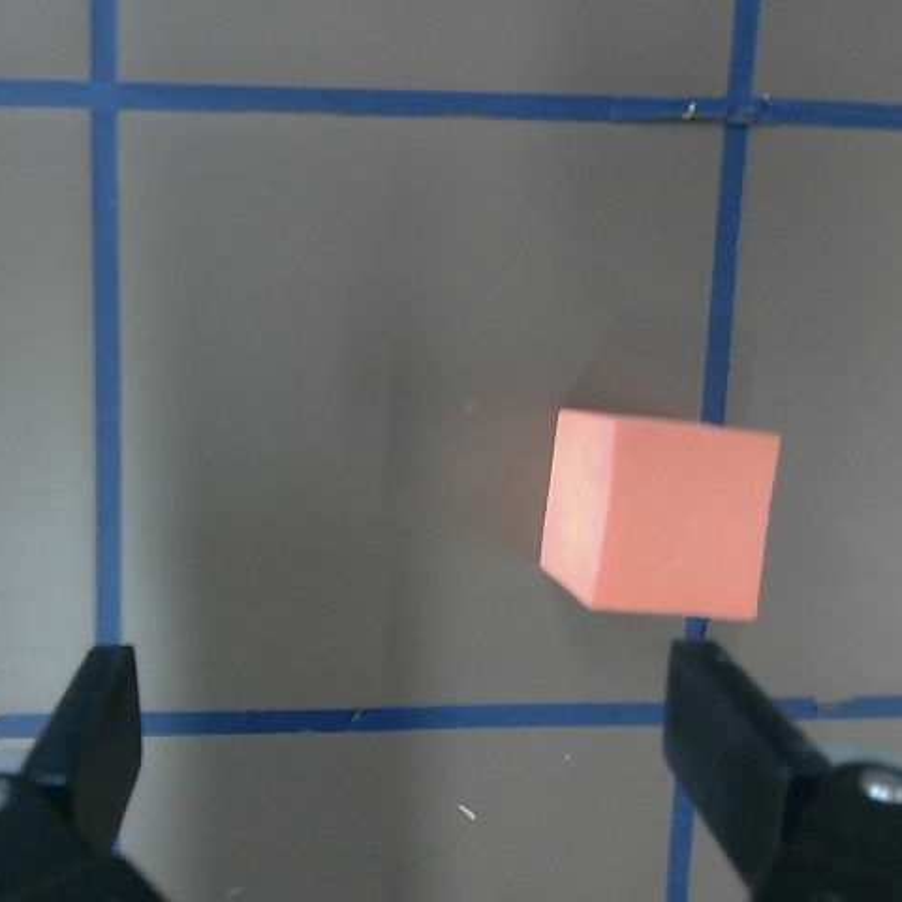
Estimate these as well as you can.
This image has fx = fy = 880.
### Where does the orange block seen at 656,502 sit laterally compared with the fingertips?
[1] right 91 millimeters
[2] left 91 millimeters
1

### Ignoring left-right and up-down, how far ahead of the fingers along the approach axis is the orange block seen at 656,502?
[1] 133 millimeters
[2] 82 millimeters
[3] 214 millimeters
1

